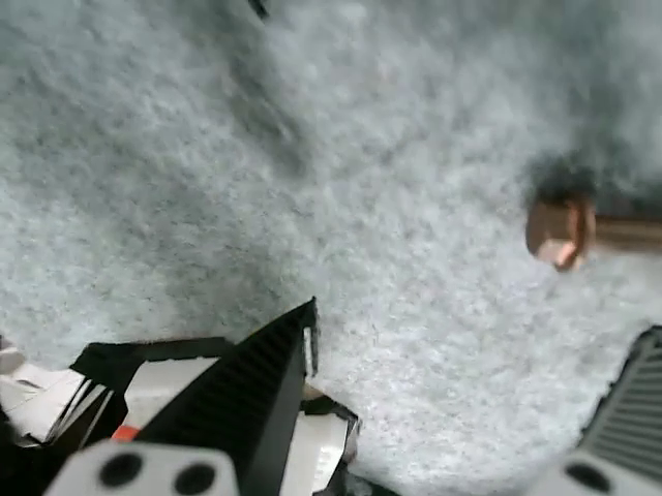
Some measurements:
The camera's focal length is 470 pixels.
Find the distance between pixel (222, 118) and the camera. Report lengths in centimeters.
12.0
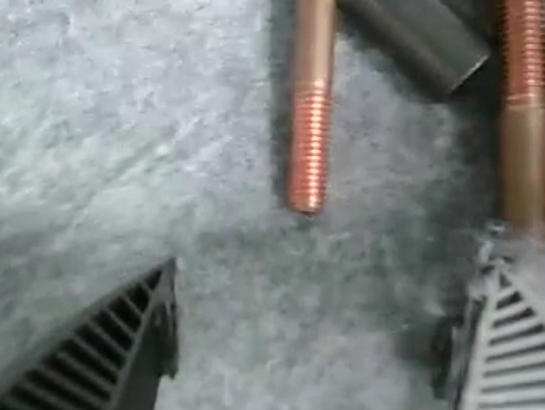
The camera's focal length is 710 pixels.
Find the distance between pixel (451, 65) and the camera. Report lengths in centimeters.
16.3
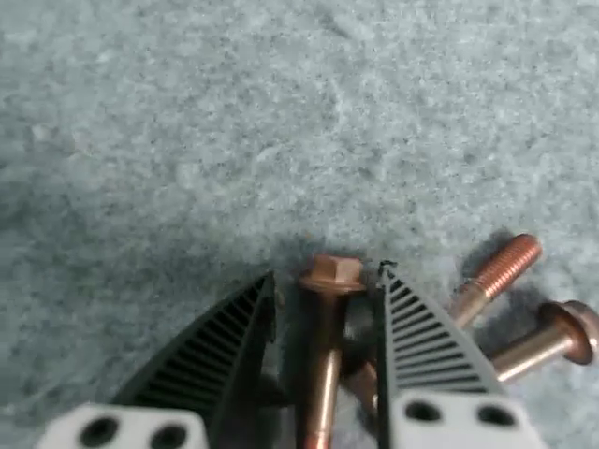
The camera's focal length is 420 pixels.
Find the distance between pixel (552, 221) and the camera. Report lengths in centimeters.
13.7
